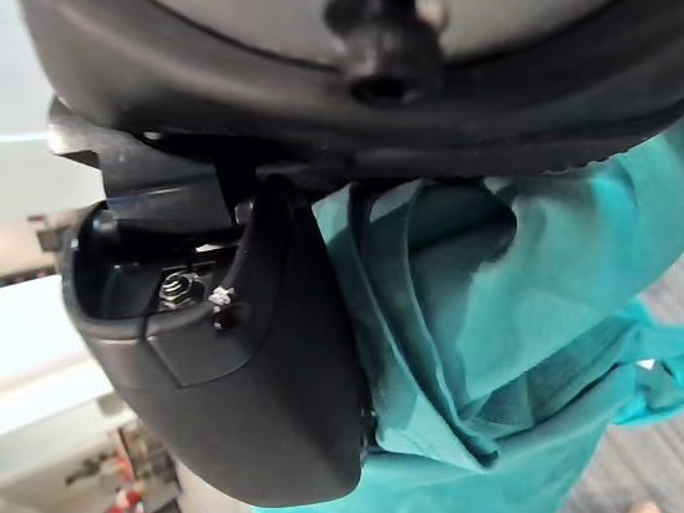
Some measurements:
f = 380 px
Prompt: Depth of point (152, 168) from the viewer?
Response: 63 mm

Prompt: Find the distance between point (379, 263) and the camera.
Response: 84 mm

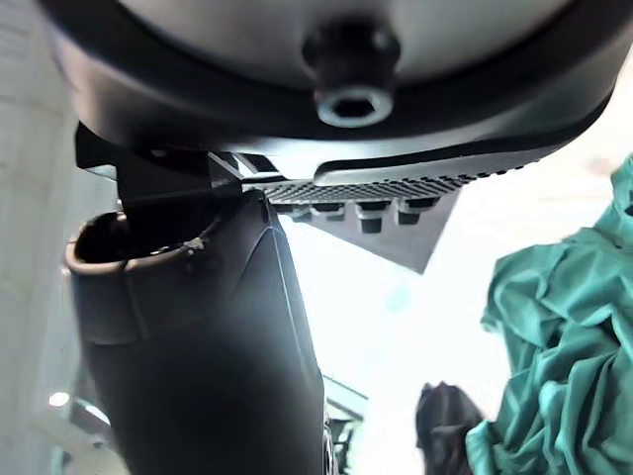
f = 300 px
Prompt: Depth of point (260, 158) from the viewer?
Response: 70 mm

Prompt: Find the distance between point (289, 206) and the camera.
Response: 102 mm

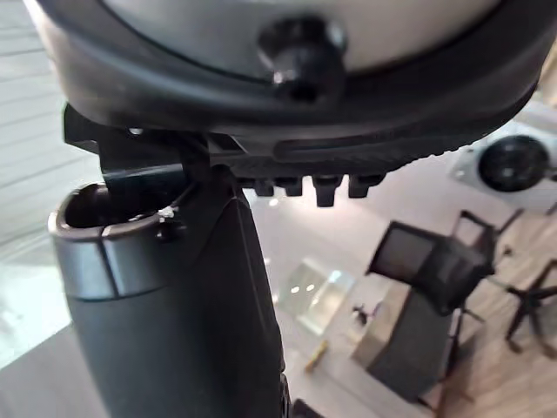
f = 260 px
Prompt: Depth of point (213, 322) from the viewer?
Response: 66 mm

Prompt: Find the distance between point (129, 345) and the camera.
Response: 61 mm

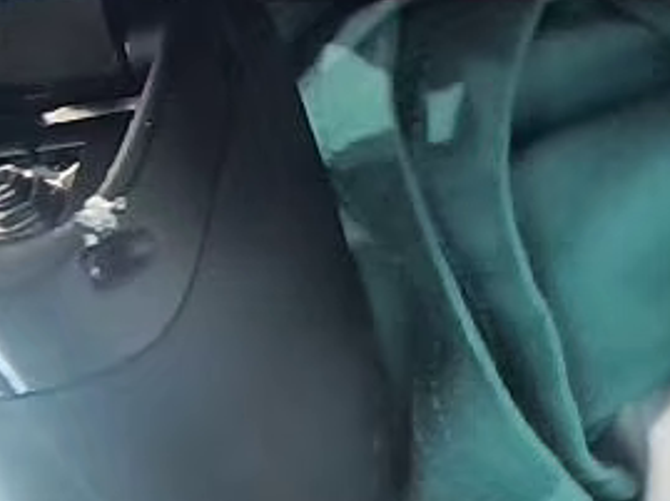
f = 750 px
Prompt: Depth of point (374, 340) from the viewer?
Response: 85 mm

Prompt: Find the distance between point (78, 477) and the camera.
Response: 67 mm

